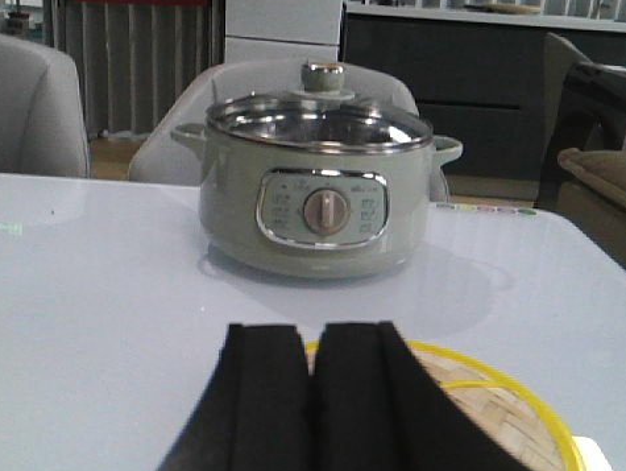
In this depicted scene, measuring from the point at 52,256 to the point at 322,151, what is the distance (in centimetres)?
30.2

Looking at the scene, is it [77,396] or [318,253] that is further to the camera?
[318,253]

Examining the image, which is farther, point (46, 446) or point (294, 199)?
point (294, 199)

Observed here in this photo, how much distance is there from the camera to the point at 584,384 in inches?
20.50

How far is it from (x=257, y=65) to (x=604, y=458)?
809 mm

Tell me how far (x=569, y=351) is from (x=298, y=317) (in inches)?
9.21

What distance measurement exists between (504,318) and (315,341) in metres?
0.188

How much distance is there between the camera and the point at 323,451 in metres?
0.088

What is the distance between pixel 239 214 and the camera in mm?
617

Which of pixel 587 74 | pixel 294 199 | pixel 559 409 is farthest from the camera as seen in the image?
pixel 587 74

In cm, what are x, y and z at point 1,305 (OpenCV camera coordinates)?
(-26.7, 6.0, 56.3)

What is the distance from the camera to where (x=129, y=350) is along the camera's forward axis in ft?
1.685

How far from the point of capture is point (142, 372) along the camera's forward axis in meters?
0.489

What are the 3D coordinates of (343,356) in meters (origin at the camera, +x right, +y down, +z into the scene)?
(0.005, 0.020, 0.107)

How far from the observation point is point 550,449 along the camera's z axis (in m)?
0.407

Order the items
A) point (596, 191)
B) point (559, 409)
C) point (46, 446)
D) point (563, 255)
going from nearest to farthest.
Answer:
point (46, 446) → point (559, 409) → point (563, 255) → point (596, 191)

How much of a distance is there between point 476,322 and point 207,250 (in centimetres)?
29.2

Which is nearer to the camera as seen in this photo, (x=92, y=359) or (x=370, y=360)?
(x=370, y=360)

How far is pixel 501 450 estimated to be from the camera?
0.083 metres

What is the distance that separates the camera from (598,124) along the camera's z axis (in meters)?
1.994

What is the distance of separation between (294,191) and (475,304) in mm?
210

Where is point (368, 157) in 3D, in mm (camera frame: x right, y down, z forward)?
(51, -71, 590)

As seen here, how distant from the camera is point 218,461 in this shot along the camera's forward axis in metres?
0.082
